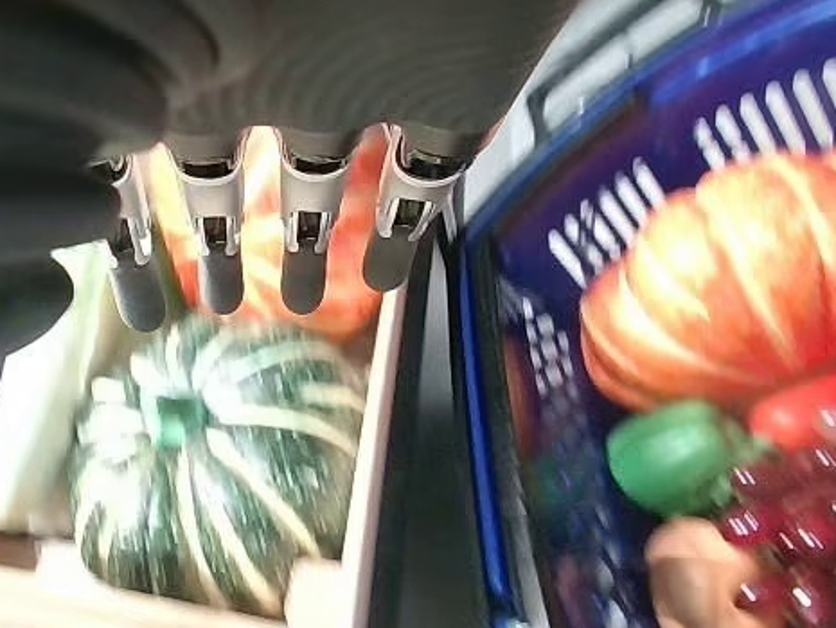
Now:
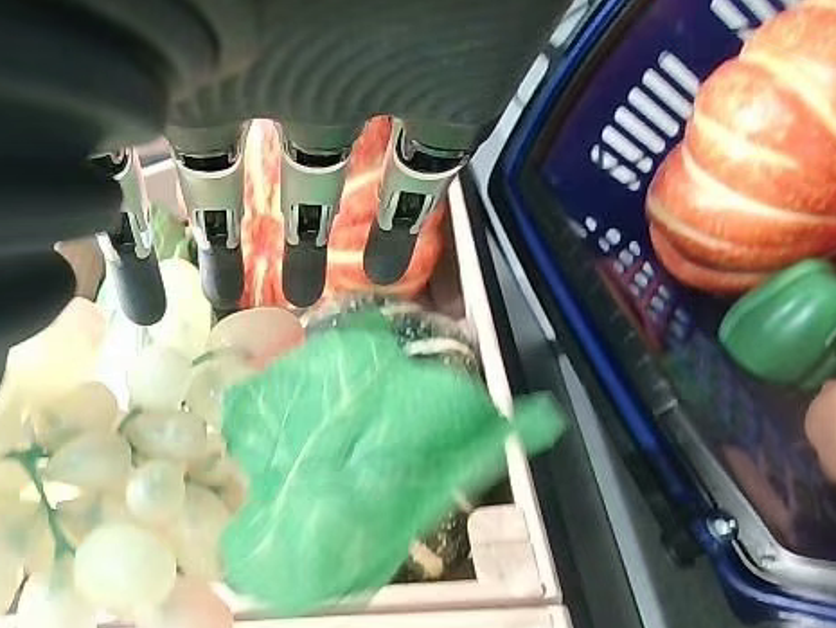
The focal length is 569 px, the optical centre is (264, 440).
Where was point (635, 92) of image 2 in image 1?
[602, 196]
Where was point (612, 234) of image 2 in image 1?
[544, 324]
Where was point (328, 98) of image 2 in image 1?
on the gripper
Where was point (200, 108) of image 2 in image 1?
on the gripper
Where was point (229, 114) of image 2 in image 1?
on the gripper
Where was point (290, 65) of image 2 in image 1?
on the gripper
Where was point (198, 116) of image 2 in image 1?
on the gripper
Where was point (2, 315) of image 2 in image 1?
on the gripper
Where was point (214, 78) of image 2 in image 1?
on the gripper
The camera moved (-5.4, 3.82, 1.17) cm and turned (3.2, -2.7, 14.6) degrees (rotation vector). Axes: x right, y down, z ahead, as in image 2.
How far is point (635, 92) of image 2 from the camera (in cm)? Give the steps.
Same point in image 1: (602, 196)
Lens distortion: small
With the camera's turn undone = (602, 196) rotated by (-3.2, 2.7, -14.6) degrees = (560, 147)
Parallax in x = 560 - 635 = -75 px
Pixels from centre = 560 - 264 = 296 px
Depth = (focal length * move right - pixels from centre * move ahead) / parallax = (569 * (-5.4) - 296 * 1.17) / (-75) = (-3072.6 - 346.32) / (-75) = -3418.92 / (-75) = 45.6 cm
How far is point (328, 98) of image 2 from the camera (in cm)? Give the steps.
Same point in image 1: it moves with the camera, so can't triangulate
Depth: about 7.7 cm
